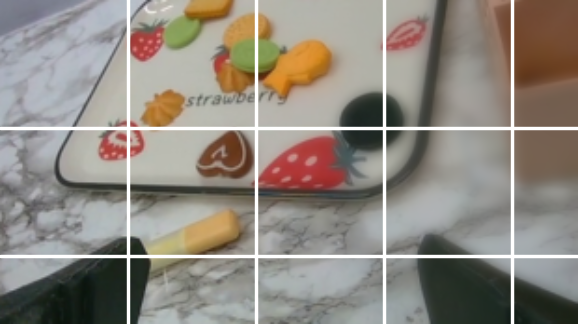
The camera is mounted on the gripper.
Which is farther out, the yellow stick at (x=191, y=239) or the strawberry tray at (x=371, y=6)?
the strawberry tray
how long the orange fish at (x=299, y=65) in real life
5.9 cm
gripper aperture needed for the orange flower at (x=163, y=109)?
4.3 cm
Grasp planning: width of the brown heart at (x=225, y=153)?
4.4 cm
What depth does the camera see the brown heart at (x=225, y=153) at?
38.6 cm
